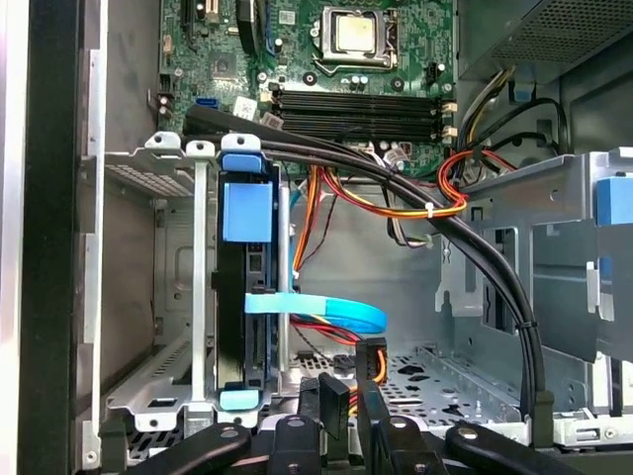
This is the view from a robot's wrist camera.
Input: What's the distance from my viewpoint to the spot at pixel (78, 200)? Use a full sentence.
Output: The depth of the spot at pixel (78, 200) is 155 mm.
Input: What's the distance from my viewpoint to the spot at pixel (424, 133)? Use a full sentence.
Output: The depth of the spot at pixel (424, 133) is 328 mm.
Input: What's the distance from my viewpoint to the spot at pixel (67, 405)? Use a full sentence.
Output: The depth of the spot at pixel (67, 405) is 150 mm.
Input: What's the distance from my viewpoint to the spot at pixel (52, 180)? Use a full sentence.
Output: The depth of the spot at pixel (52, 180) is 151 mm.
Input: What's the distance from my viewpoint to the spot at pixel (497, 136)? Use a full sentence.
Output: The depth of the spot at pixel (497, 136) is 351 mm.
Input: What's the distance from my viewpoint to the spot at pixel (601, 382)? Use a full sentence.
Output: The depth of the spot at pixel (601, 382) is 190 mm.
